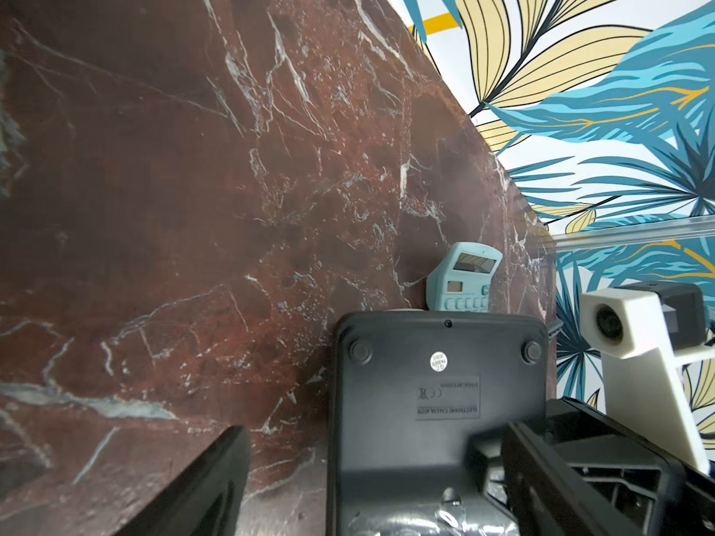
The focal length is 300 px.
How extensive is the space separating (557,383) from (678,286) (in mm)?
743

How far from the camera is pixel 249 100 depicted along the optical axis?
0.196m

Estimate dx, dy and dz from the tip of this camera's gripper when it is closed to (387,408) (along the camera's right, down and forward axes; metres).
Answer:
(0.009, 0.015, 0.053)

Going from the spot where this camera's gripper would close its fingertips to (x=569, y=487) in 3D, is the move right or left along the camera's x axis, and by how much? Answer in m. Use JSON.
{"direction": "right", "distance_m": 0.041}

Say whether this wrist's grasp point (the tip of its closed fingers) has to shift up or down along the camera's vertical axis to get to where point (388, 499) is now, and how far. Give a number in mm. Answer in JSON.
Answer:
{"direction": "down", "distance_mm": 53}

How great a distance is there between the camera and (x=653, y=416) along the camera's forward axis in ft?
0.500

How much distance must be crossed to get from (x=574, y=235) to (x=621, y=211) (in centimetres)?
13.4

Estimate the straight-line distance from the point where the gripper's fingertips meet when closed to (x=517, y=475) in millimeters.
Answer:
42

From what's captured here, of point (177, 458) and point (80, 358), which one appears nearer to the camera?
point (80, 358)

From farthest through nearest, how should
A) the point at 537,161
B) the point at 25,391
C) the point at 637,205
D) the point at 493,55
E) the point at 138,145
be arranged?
the point at 637,205 → the point at 537,161 → the point at 493,55 → the point at 138,145 → the point at 25,391

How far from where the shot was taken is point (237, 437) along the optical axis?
0.295 ft

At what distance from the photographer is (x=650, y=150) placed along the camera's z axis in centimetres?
47.7

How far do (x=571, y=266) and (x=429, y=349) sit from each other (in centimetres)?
84.2

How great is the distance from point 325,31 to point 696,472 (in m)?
0.345

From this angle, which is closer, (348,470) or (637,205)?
(348,470)

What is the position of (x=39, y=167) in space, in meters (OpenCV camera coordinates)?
(-0.130, -0.039, 0.132)

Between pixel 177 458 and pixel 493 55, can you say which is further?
pixel 493 55

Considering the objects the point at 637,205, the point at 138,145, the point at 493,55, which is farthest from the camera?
the point at 637,205

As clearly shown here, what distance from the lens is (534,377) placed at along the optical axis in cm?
15.6

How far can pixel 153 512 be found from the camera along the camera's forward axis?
0.211 feet

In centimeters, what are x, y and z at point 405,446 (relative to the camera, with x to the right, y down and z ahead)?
(2.4, 8.2, 14.7)

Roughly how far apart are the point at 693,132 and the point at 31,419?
0.758 meters

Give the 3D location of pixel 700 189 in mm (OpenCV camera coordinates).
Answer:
(664, -142, 539)

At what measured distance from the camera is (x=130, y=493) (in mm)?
145

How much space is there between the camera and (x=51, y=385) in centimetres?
13.1

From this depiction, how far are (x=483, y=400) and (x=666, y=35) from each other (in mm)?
457

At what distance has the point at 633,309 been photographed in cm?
14.5
